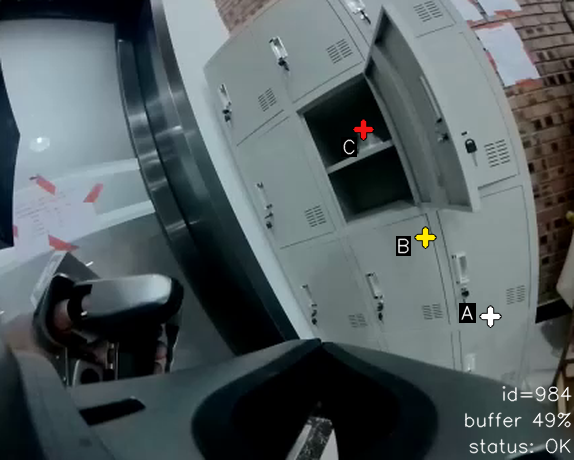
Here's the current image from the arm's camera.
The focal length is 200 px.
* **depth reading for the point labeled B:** 51.9 cm
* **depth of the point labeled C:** 62.2 cm
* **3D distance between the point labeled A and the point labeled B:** 38.6 cm
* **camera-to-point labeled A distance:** 43.5 cm
